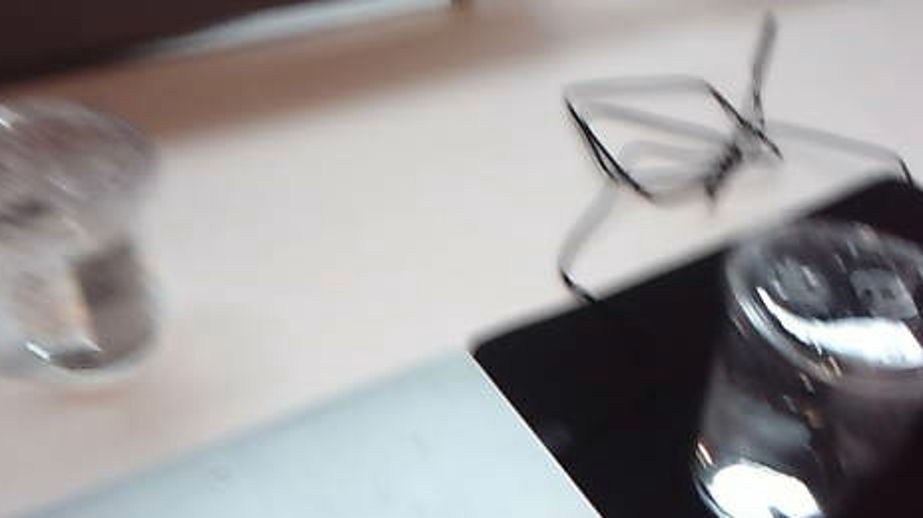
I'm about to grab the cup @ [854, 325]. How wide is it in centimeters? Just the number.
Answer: 13.8
